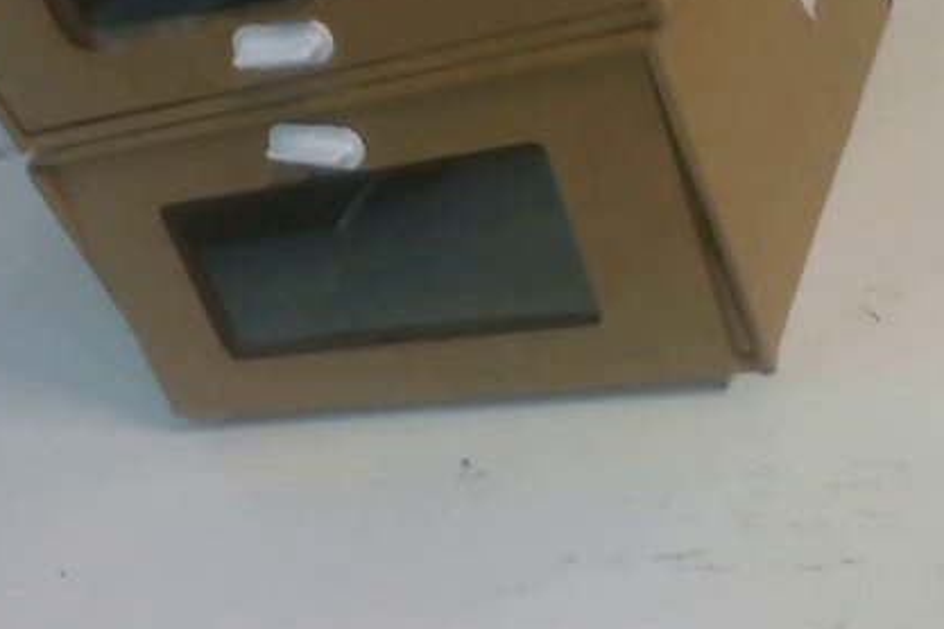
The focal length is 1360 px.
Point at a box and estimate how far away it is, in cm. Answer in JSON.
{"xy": [573, 216], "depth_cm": 48.9}
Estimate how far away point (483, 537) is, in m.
0.50
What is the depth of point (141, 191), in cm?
56.0
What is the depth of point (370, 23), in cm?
46.8
